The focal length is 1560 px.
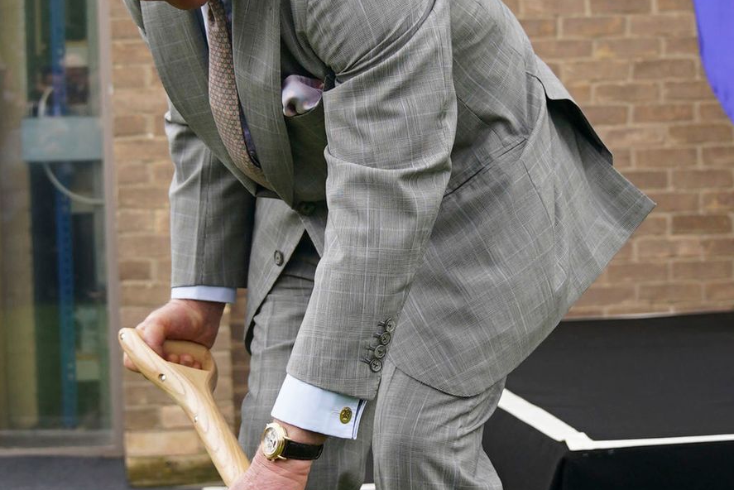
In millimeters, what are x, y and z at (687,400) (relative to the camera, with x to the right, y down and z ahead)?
(651, 318, 3248)

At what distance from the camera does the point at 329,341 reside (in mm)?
1781

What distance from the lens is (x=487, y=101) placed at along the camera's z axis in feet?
6.59

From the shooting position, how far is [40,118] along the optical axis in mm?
5617

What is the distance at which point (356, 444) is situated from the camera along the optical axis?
2.15 metres

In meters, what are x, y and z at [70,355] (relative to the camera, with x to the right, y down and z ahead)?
(-1.08, 0.40, 5.64)

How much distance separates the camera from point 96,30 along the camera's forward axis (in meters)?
5.56

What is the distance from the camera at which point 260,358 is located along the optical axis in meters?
2.16

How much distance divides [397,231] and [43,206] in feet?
13.3

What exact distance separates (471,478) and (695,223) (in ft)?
12.1

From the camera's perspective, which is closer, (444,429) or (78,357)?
(444,429)

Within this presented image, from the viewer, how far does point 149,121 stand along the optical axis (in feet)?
16.5

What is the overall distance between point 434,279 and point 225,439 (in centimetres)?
34

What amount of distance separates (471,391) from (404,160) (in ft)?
1.24

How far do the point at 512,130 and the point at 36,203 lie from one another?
3859 millimetres

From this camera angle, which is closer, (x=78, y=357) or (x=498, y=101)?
(x=498, y=101)

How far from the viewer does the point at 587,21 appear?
5.48m

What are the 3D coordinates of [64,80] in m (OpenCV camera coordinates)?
(-1.10, -0.60, 5.61)

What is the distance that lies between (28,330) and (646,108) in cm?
234

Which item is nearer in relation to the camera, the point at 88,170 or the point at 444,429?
the point at 444,429

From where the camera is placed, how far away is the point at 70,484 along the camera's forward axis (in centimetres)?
505
